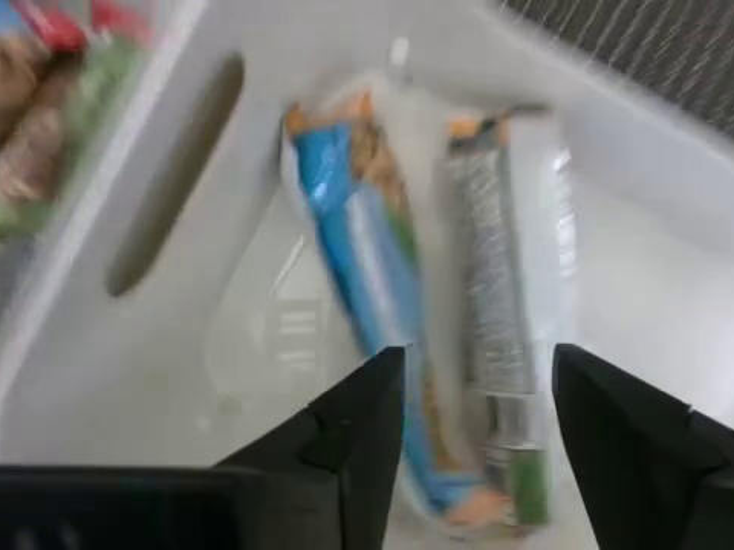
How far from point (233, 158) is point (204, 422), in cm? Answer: About 7.7 cm.
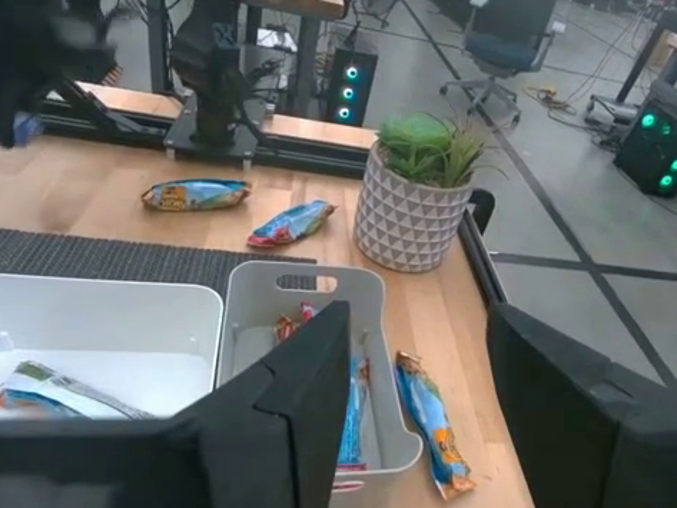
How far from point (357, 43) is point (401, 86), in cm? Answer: About 117.0 cm.
